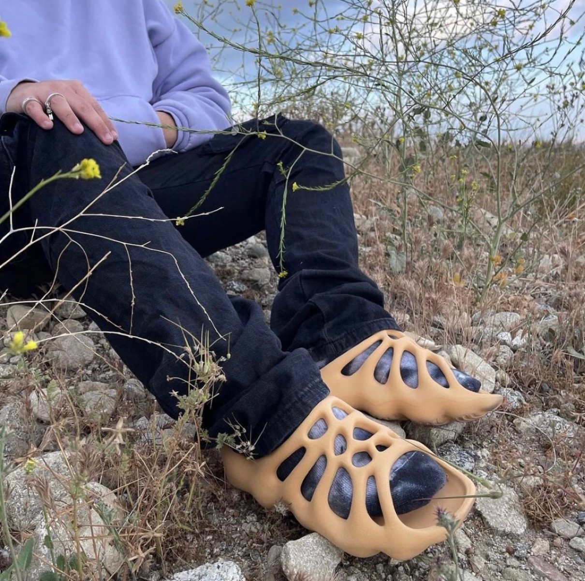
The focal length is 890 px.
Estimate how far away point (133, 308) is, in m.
1.037
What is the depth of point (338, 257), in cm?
125.7
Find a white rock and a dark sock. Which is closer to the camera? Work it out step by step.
White rock: pixel (67, 543), depth ~ 88.0 cm
Dark sock: pixel (402, 475), depth ~ 98.8 cm
Comparison: 88.0 < 98.8
Closer to the camera: white rock
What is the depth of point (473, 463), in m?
1.120
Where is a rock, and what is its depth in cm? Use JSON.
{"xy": [30, 497], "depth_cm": 96.7}
